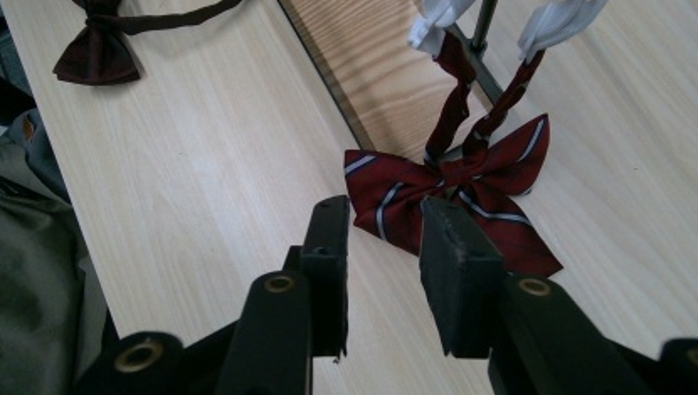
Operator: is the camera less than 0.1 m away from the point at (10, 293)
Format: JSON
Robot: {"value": false}
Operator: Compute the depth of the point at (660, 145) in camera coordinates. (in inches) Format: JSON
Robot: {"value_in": 9.7}
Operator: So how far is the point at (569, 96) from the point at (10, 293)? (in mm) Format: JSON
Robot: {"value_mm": 488}
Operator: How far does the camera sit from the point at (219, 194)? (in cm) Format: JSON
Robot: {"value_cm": 28.1}
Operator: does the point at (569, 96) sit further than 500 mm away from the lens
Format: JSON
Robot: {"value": false}
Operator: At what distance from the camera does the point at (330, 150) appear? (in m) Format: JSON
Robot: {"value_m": 0.275}
